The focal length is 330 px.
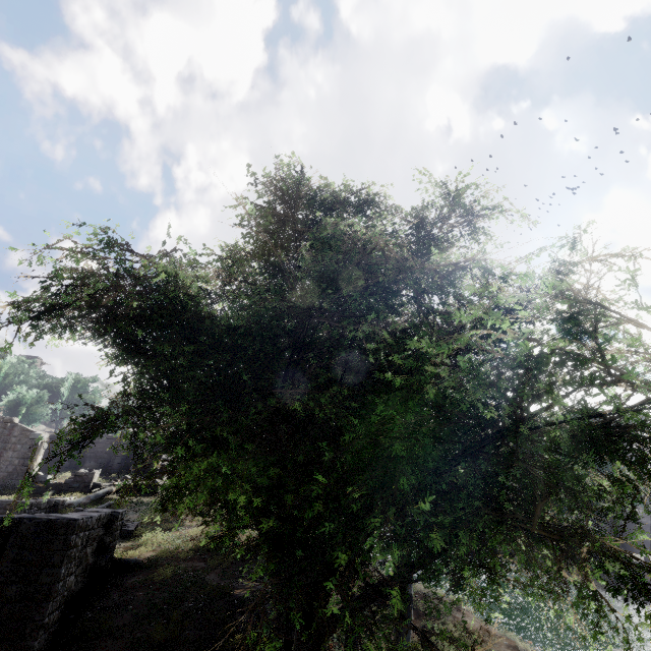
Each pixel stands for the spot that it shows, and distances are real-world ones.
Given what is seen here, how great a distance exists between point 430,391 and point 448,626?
43.4 ft

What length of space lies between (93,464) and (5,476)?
29.0ft

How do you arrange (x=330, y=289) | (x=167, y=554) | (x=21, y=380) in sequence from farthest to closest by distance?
(x=21, y=380) > (x=167, y=554) > (x=330, y=289)

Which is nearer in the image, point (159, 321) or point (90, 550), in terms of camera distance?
point (159, 321)

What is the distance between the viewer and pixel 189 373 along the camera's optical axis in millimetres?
3639

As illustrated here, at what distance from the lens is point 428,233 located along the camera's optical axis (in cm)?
559

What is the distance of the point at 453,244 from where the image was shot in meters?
5.70

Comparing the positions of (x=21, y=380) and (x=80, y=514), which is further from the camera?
(x=21, y=380)

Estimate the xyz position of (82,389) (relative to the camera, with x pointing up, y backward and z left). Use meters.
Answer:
(-12.34, -63.19, 47.09)

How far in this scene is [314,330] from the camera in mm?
3449

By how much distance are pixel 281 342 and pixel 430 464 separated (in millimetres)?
1778

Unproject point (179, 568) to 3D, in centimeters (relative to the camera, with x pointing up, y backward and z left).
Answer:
(-928, -1245, 558)

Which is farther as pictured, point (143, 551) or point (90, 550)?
point (143, 551)

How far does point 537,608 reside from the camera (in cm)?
2980

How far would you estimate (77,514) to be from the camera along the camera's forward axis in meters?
10.1

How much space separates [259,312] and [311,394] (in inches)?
36.3

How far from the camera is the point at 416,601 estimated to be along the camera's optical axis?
38.3ft

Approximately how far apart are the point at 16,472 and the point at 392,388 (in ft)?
104

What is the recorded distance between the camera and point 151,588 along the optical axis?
10.9 m

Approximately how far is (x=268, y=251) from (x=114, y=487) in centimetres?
2756

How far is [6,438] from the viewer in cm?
2425

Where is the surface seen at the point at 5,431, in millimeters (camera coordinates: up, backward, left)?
(-7970, -24406, 23987)

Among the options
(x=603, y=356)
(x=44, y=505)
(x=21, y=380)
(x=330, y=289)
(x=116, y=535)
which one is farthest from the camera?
(x=21, y=380)
